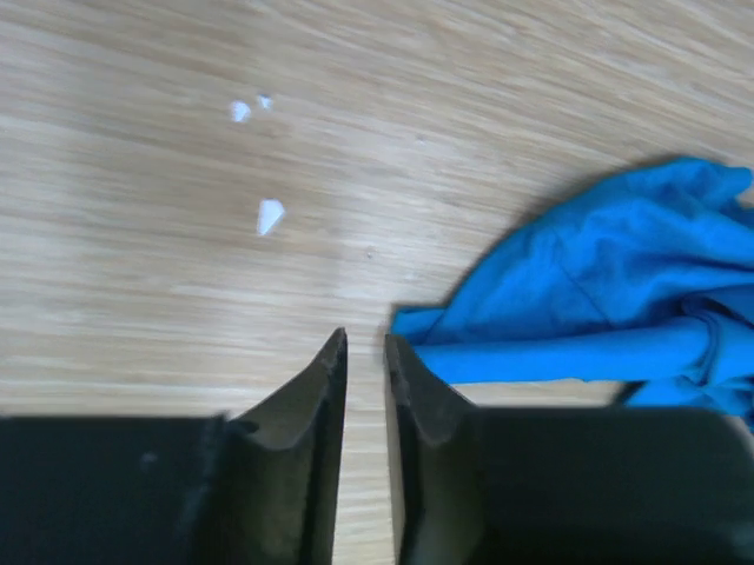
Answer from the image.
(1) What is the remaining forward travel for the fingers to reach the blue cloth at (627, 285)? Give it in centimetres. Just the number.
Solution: 6.8
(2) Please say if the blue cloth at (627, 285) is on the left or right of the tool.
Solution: right
